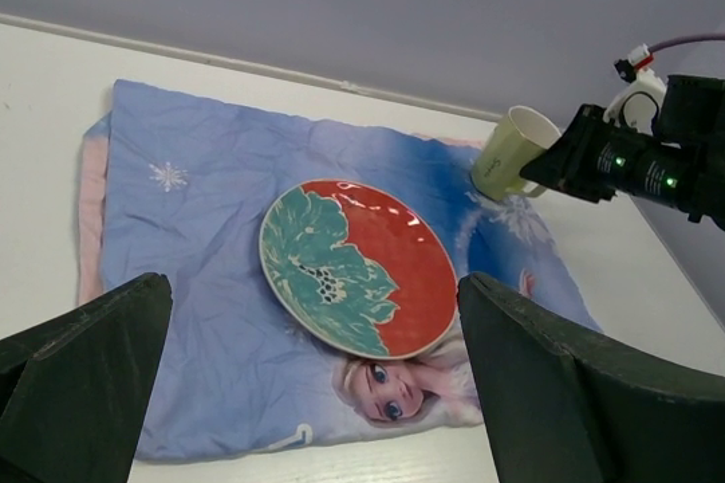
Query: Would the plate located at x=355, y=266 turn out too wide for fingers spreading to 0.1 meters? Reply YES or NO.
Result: YES
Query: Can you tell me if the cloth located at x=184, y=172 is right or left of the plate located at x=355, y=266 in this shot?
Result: Left
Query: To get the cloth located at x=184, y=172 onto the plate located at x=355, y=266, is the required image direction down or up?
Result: Down
